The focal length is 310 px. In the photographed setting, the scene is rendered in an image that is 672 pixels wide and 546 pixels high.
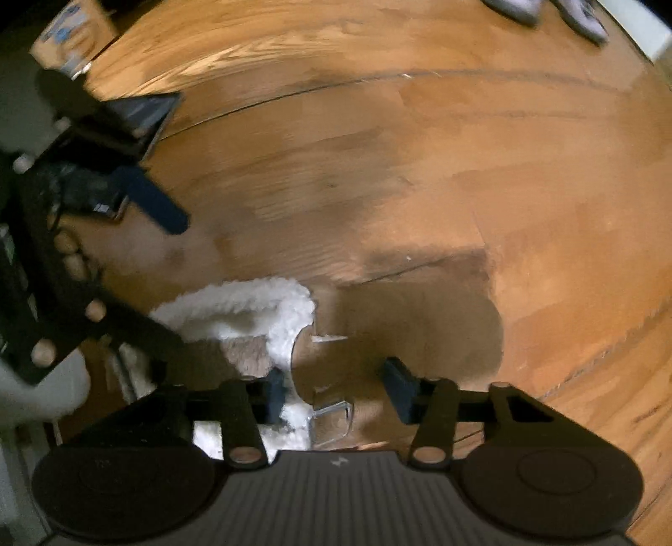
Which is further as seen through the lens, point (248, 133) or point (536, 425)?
point (248, 133)

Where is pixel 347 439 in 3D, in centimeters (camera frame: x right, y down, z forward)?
(0.8, 12.9, 25.2)

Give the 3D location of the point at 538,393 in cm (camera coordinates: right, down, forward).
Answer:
(20.1, 10.3, 25.6)

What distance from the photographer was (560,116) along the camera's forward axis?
0.302 m

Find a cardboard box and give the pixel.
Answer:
[71,33]

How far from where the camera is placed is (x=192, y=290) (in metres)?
0.269

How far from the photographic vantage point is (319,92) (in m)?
0.299

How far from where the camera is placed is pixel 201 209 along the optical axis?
0.281m

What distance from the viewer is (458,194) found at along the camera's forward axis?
0.929 ft

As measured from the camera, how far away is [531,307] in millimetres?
268

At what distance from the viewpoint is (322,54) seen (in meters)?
0.309

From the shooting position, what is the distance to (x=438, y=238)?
0.277 metres

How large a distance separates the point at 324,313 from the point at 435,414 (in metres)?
0.198

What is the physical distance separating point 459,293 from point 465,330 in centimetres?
3.4

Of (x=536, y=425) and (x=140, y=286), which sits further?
(x=140, y=286)

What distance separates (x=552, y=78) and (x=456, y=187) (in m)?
0.319

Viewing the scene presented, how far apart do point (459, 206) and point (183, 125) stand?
1.052 ft
